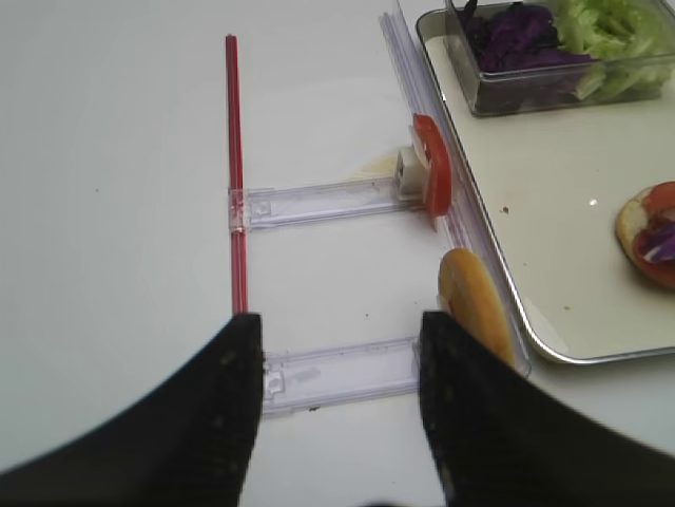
(1) Measure the sideways offset of the red strip at (x=237, y=237) from the jaws. Tell me briefly.
Solution: 0.076 metres to the left or so.
(2) Guess how far the red strip at (x=237, y=237) is from the lens. Tell me briefly.
Solution: Around 0.396 metres.
